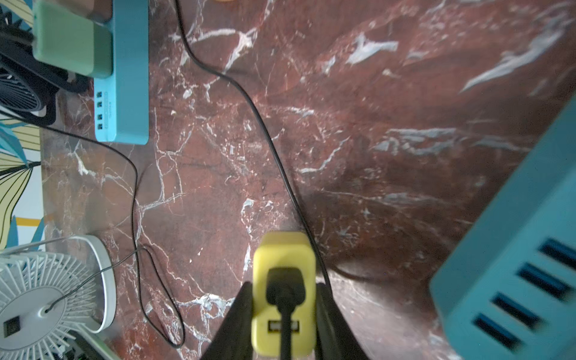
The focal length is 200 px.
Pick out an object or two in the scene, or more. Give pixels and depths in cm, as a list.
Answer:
- black plug [284, 281]: 7.5 cm
- yellow adapter [284, 258]: 8.2 cm

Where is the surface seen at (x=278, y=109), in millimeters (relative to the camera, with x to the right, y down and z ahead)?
(-3, -45, 142)

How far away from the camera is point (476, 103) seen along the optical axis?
0.09 m

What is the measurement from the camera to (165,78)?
20.6 cm

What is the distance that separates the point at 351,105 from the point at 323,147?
0.091 feet

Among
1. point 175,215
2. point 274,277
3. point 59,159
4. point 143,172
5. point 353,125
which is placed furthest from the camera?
point 59,159

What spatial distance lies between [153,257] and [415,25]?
0.29 meters

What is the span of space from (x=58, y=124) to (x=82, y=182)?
0.14m

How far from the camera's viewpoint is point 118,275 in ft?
0.90

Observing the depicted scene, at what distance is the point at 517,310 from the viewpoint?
6.7 centimetres

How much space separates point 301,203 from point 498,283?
9.3 centimetres

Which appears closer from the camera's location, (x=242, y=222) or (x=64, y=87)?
(x=242, y=222)

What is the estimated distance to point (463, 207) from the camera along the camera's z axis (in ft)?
0.31

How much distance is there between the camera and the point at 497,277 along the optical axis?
2.69 inches

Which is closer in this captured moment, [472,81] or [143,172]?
[472,81]

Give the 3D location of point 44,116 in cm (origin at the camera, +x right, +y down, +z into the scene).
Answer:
(-40.5, -9.8, 34.1)

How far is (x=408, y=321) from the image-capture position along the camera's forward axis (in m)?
0.11

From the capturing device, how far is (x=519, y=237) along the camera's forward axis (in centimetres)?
6.6
